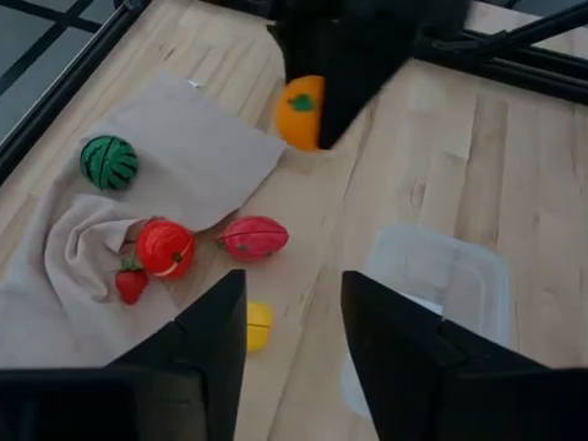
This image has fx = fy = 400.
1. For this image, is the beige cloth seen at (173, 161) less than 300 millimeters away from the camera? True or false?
False.
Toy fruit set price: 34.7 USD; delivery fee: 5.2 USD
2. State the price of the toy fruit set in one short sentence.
The toy fruit set costs 34.7 USD.
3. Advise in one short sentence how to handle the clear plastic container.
Grip it gently by the rim so the thin plastic doesn't bend.
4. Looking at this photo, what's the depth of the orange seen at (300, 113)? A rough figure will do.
It's about 256 millimeters away.
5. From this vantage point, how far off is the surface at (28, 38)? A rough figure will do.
1737 millimeters or so.
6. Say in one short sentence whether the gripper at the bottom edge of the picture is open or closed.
The gripper is open.
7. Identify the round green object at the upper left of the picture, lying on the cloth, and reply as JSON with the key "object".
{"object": "toy watermelon"}
